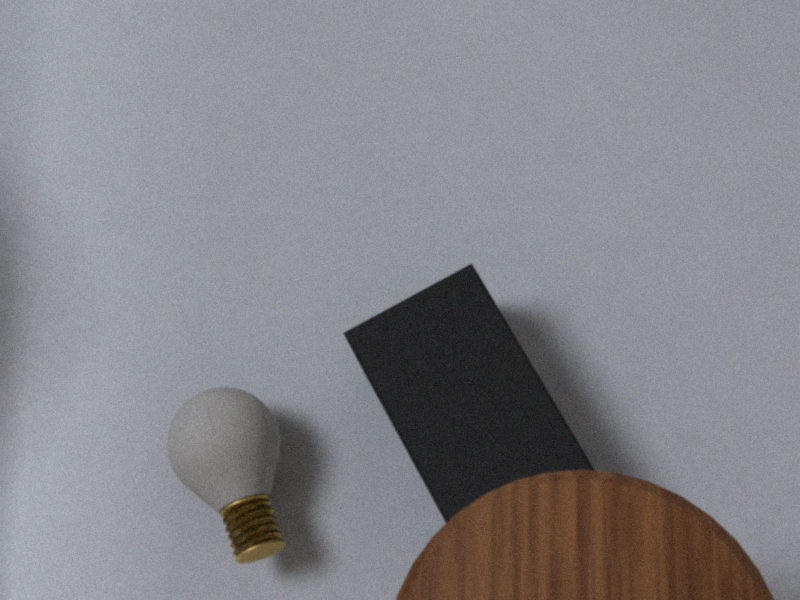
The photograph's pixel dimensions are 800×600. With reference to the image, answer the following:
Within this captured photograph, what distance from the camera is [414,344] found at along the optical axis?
1.014ft

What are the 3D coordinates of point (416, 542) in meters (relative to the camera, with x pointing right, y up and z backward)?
(0.004, -0.056, -0.323)

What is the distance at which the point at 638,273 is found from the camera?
0.337 meters

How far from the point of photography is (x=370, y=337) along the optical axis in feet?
1.020

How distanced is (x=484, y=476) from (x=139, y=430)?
0.092 m

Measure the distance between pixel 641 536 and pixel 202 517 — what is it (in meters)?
0.145

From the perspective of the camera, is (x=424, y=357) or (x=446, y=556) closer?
(x=446, y=556)

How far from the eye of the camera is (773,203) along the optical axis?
33.9 centimetres

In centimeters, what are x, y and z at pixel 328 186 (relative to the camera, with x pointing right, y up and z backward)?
(-1.8, 2.9, -35.6)

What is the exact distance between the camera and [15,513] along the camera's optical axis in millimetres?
337

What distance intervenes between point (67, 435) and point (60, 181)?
69mm

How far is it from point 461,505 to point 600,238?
0.082m

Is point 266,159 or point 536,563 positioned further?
point 266,159

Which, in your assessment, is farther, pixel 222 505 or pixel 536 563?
pixel 222 505

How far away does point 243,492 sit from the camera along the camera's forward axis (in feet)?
1.023

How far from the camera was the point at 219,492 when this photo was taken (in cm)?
31.2

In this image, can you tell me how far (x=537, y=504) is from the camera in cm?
21.7
